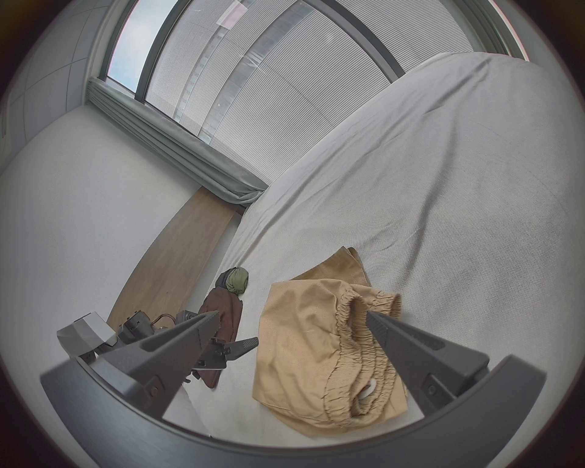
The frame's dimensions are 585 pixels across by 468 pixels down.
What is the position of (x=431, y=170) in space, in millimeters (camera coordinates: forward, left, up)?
(205, -241, 110)

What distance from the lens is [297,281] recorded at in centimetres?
26.5

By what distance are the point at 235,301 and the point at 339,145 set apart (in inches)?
29.37

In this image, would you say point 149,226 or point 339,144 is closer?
point 339,144

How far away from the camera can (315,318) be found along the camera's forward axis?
8.00 inches

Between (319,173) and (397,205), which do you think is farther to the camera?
(319,173)

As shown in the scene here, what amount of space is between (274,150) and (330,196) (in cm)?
99.2

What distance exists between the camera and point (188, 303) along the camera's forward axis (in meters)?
0.840

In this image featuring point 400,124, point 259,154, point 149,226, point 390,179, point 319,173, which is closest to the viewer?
point 390,179

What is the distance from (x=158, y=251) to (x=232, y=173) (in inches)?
32.19

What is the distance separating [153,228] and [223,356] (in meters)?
1.152

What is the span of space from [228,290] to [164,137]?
1.376 m

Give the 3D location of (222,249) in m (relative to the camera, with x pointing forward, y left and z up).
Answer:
(1.200, 0.560, -0.122)

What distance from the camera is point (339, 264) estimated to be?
0.252 metres

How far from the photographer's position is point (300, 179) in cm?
75.5

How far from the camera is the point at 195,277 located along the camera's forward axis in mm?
934

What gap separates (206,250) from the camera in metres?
1.071

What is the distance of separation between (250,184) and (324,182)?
3.162 feet

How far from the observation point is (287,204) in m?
0.641

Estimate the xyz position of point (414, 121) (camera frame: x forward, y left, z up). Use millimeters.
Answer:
(297, -328, 301)

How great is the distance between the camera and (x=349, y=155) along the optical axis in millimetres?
475

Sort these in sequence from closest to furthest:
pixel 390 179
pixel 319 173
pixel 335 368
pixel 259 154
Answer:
1. pixel 335 368
2. pixel 390 179
3. pixel 319 173
4. pixel 259 154
